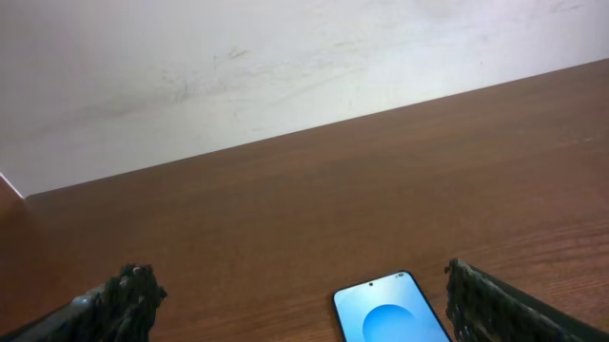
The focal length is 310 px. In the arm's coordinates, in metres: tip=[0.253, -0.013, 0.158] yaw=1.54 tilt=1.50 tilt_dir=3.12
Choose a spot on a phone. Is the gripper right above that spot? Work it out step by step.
Phone: pixel (385, 313)
Going straight down, the gripper lands: below the picture
Error right in the picture ≈ 0.034 m
Error up in the picture ≈ 0.094 m
Picture right, in the arm's axes = (cos(yaw), sin(yaw)) = (cos(1.54), sin(1.54)) = (0.031, 1.000)
Picture up, in the arm's axes = (-sin(yaw), cos(yaw)) = (-1.000, 0.031)
Move = error right × picture right + error up × picture up = 0.034 × (0.031, 1.000) + 0.094 × (-1.000, 0.031) = (-0.093, 0.037) m
New position = tip + move = (0.253, -0.013) + (-0.093, 0.037) = (0.160, 0.024) m
Length of the move = √((-0.093)² + 0.037²) = 0.100 m
Lined up (within 0.02 m)? 0.100 ≥ 0.02, so no
